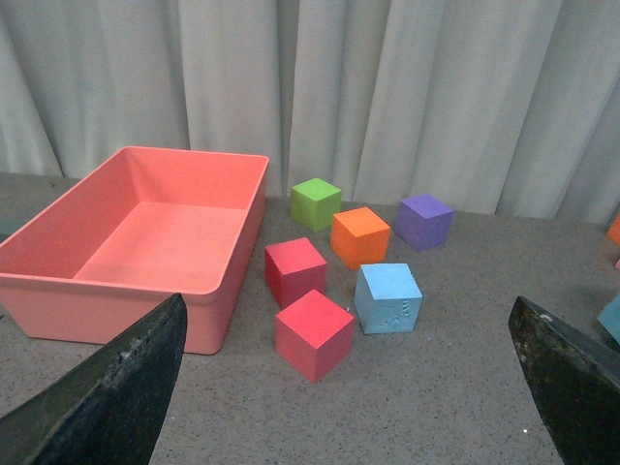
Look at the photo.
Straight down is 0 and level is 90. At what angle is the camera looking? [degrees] About 57°.
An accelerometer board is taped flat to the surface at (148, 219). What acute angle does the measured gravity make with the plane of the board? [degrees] About 89°.
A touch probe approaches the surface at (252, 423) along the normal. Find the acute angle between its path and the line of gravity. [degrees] About 0°.
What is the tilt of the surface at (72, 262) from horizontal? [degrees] About 88°.
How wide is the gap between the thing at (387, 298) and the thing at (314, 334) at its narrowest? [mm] About 36 millimeters.
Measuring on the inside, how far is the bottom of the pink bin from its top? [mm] About 101 millimeters.
